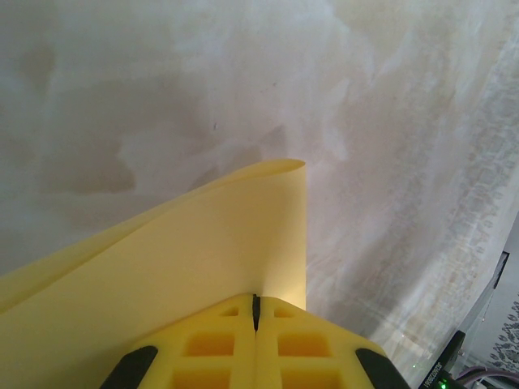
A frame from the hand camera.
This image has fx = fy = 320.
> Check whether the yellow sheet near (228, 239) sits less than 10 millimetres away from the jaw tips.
no
